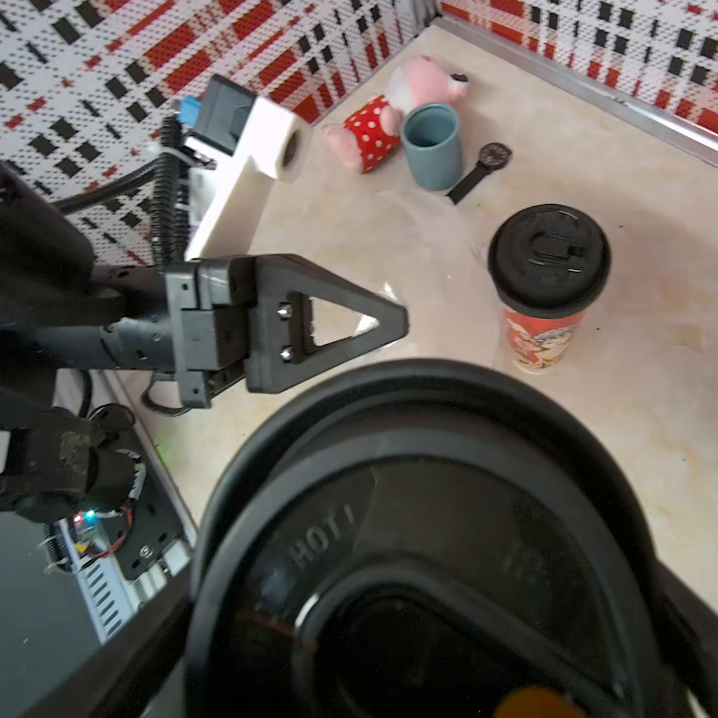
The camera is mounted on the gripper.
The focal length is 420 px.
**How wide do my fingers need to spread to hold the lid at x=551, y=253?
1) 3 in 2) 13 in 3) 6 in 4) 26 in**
1

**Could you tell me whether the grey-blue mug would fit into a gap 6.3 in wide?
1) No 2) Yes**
2

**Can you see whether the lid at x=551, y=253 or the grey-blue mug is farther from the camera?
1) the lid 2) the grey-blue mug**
2

